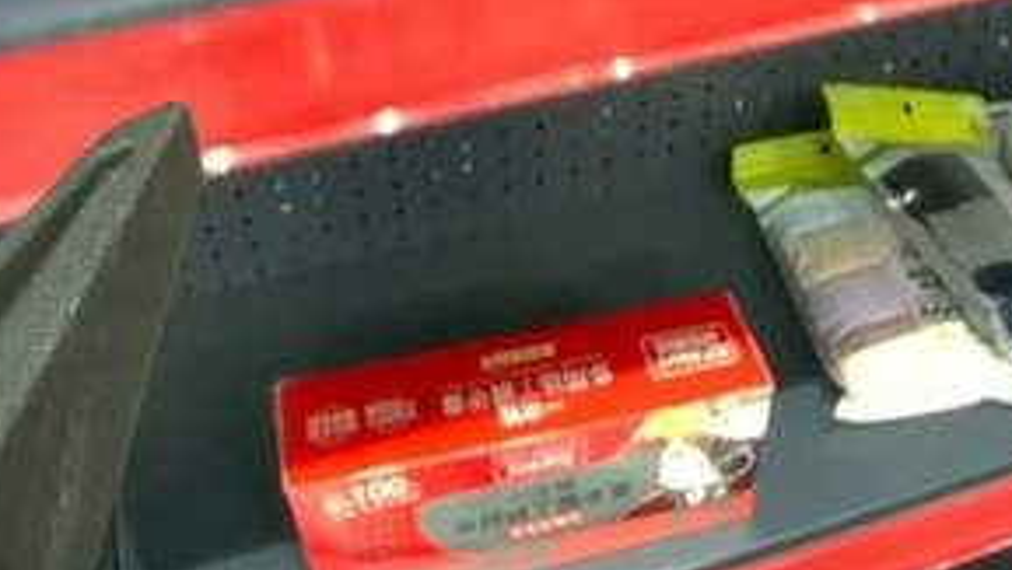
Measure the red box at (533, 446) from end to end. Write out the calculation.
True span ~ 23.2 cm
Endpoints: (289, 504), (773, 390)
Span in the image = sqrt((773 - 289)**2 + (504 - 390)**2) = 497 px
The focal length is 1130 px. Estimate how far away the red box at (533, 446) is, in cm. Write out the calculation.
Distance = focal length * true span / span in the image = 1130 * 23.2 / 497 = 52.7 cm
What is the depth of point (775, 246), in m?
0.738
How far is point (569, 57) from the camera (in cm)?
31.1
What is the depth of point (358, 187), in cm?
72.7
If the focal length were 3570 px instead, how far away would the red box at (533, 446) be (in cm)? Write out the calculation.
Distance = focal length * true span / span in the image = 3570 * 23.2 / 497 = 166.6 cm
